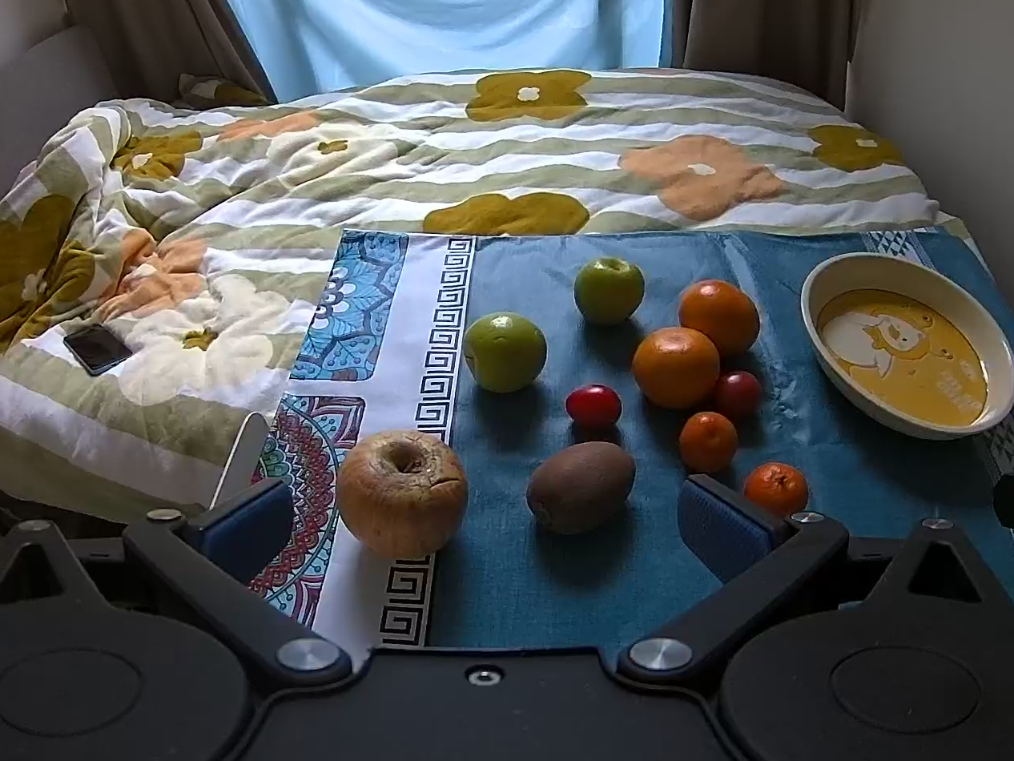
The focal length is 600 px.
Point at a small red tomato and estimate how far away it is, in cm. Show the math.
Pixel: (595, 404)
Edge pixels: (565, 406), (621, 406)
Span in pixels = 621 - 565 = 56 px
Real span: about 3.5 cm
Depth = focal length * real span / span in pixels = 600 * 3.5 / 56 = 37.5 cm
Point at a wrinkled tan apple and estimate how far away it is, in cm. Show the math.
Pixel: (399, 484)
Edge pixels: (335, 494), (467, 494)
Span in pixels = 467 - 335 = 132 px
Real span: about 6.8 cm
Depth = focal length * real span / span in pixels = 600 * 6.8 / 132 = 30.9 cm
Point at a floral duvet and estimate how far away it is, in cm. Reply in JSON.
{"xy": [185, 231], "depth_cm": 100.3}
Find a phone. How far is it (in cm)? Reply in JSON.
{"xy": [96, 346], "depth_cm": 78.1}
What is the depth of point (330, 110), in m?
1.253
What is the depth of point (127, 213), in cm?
97.1
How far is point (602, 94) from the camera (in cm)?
120.9
